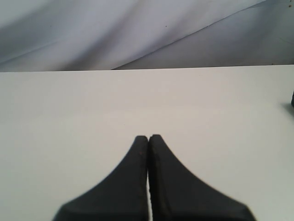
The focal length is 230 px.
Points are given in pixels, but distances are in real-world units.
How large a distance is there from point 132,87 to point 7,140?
298 millimetres

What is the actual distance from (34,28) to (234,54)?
32.95 inches

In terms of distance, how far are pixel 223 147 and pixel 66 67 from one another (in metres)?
0.768

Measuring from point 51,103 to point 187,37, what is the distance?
2.104 feet

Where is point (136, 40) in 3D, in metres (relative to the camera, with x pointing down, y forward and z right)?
(-0.247, 0.934, -0.039)

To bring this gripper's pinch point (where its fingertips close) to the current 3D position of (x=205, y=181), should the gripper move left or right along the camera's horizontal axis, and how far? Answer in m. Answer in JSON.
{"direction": "right", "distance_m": 0.087}

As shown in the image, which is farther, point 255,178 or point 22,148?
point 22,148

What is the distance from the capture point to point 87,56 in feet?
3.111

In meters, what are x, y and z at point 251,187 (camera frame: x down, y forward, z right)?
(0.125, 0.329, 0.152)

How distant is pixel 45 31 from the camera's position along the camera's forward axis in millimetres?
876

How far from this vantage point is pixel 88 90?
22.65 inches

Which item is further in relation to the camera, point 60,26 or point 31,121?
point 60,26

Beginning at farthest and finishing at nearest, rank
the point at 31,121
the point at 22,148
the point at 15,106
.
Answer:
the point at 15,106
the point at 31,121
the point at 22,148

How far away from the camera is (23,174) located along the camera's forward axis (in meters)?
0.349

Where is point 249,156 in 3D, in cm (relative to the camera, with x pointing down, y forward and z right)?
(9.4, 38.0, 17.2)

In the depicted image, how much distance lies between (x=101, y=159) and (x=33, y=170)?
103 mm

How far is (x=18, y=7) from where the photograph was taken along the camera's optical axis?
82.7 cm

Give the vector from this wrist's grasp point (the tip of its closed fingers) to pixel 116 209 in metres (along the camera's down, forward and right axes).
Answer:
(-0.006, -0.066, -0.009)

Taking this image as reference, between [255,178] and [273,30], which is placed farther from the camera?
[273,30]

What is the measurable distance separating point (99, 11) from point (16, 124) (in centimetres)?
56.1

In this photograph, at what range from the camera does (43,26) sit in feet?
2.845

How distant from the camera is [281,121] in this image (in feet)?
1.519

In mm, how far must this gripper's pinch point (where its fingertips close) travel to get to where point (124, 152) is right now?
277

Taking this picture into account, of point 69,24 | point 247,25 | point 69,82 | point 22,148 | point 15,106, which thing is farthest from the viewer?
point 247,25

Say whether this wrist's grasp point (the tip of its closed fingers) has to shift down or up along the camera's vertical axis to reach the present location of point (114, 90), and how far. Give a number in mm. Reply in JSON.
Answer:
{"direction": "up", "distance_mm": 57}

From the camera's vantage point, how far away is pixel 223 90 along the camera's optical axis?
57.7 cm

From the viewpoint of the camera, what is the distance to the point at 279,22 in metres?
0.969
